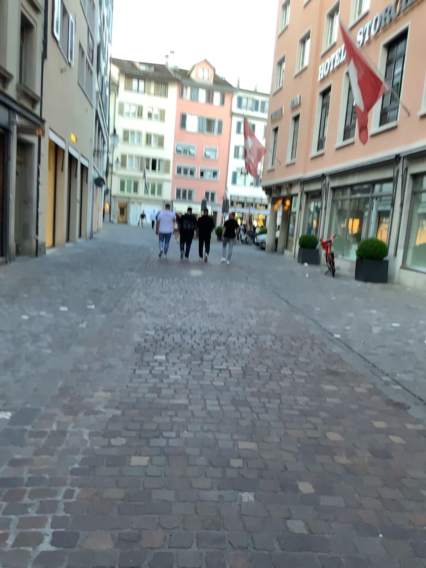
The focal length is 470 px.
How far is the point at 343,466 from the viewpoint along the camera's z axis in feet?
8.12

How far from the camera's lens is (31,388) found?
3371 mm

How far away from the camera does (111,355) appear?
4238 millimetres

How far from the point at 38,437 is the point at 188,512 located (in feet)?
3.52

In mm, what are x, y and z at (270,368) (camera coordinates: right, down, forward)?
(515, 796, 4148)

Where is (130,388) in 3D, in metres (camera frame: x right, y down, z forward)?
(-0.59, 0.81, 3.45)

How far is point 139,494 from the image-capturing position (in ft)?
6.91

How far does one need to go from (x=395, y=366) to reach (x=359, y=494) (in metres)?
2.52

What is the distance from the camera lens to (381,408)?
3.39 m

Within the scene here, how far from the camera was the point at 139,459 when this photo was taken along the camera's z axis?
7.93 feet

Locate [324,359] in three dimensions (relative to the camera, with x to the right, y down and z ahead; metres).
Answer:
(1.09, 0.80, 4.61)

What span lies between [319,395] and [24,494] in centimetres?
223

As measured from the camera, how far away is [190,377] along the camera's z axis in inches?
148

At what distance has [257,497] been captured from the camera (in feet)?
7.02

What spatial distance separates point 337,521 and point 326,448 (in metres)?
0.68

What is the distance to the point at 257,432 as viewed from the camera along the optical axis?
282 cm
